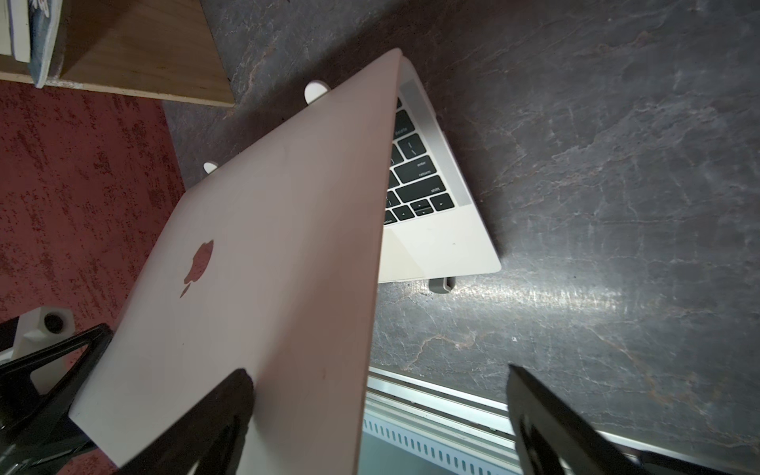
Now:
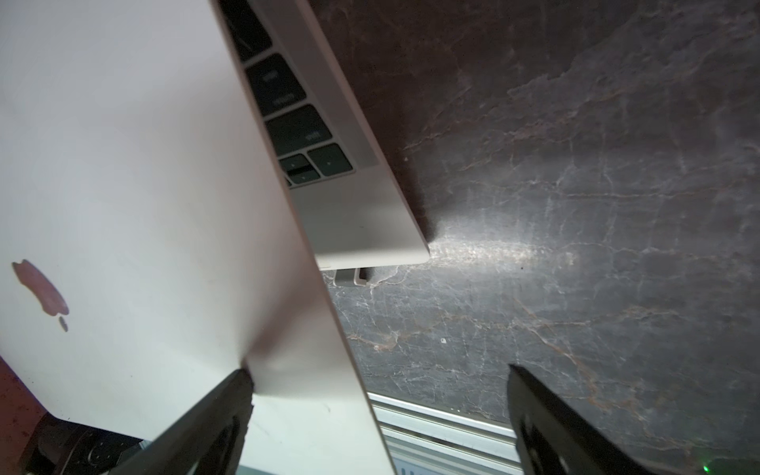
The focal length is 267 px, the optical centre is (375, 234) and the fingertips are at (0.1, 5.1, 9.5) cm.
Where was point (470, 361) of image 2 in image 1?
[538, 358]
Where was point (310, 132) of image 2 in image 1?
[434, 188]
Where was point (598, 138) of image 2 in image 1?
[620, 183]
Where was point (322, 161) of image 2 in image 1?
[437, 203]
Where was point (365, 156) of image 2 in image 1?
[463, 199]
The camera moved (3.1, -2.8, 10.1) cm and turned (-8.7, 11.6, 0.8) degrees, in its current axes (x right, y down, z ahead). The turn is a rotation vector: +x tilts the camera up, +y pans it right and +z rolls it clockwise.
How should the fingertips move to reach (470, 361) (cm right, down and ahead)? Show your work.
Match in image 1: (538, 358)
Lens distortion: small
Corrected for the turn = (538, 358) rotated by (8.7, -11.6, -0.8) degrees = (466, 301)
Parallax in y = 301 − 361 = -60 px
Pixels from centre = 301 − 234 = 67 px
Depth = (focal length × move down − pixels from centre × move ahead) ÷ parallax = (267 × (-2.8) − 67 × 10.1) ÷ (-60) = (-747.6 − 676.7) ÷ (-60) = -1424.3 ÷ (-60) = 23.7 cm
Right of the camera ≈ 8.5 cm
Down from the camera ≈ 10.6 cm
From the fingertips = (right, down, depth) − fingertips = (8.5, 10.6, 23.7) − (0.1, 5.1, 9.5) = (8.4, 5.5, 14.2) cm
Between the fingers? no
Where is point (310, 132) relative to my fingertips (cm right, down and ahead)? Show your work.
Match in image 1: (434, 188)
Lens distortion: small
Corrected for the turn = (434, 188) rotated by (8.7, -11.6, -0.8) degrees = (379, 146)
Parallax in x = 379 − 310 = 69 px
Pixels from centre = 379 − 375 = 4 px
Depth = (focal length × move right − pixels from centre × move ahead) ÷ parallax = (267 × 3.1 − 4 × 10.1) ÷ 69 = (827.7 − 40.4) ÷ 69 = 787.3 ÷ 69 = 11.4 cm
Right of the camera ≈ -2.8 cm
Down from the camera ≈ -4.1 cm
From the fingertips = (right, down, depth) − fingertips = (-2.8, -4.1, 11.4) − (0.1, 5.1, 9.5) = (-2.9, -9.2, 1.9) cm
Between the fingers? no
